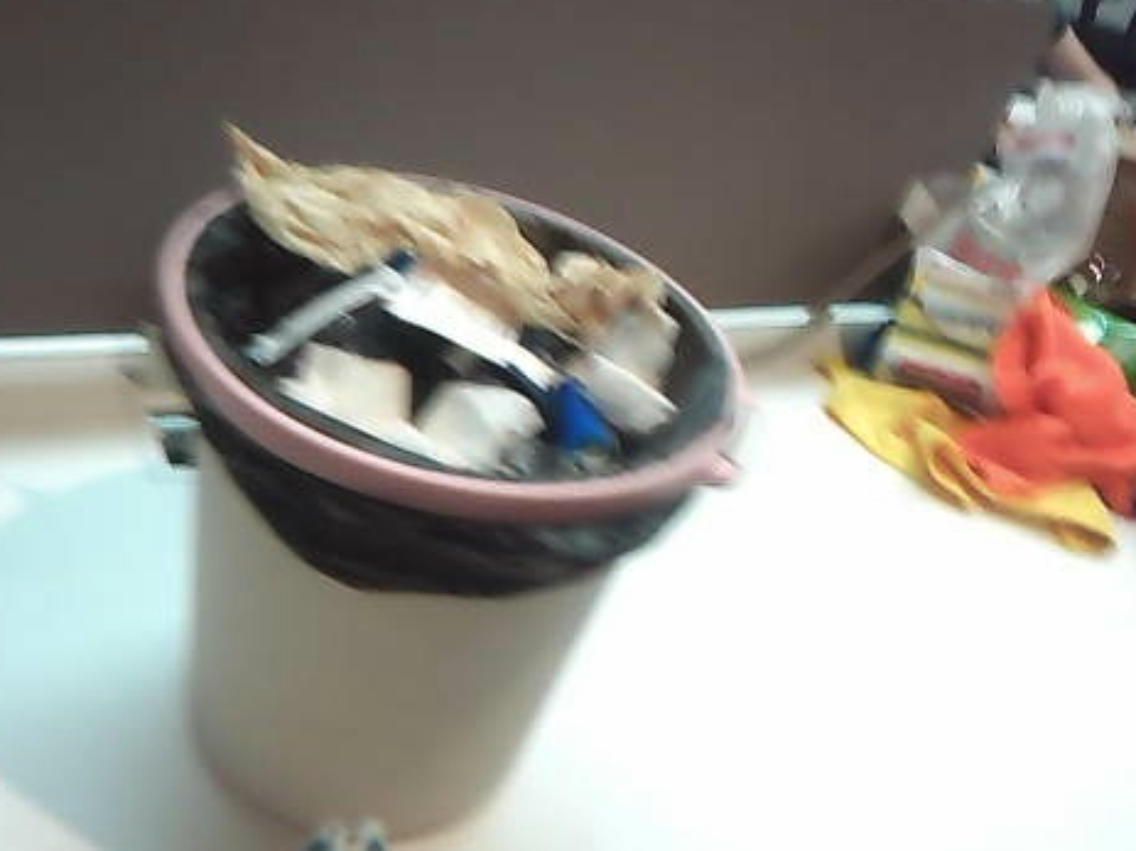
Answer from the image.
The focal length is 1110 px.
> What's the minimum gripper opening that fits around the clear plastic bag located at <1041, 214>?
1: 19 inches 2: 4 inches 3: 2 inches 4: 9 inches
2
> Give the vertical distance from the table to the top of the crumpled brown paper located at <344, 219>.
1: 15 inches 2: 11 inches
2
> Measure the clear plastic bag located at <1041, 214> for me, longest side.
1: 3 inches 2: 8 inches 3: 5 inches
2
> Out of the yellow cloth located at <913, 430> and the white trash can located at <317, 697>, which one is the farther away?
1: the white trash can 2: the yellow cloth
2
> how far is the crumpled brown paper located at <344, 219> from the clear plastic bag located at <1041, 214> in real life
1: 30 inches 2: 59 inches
1
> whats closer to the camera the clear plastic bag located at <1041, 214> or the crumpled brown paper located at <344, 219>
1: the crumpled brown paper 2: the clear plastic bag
1
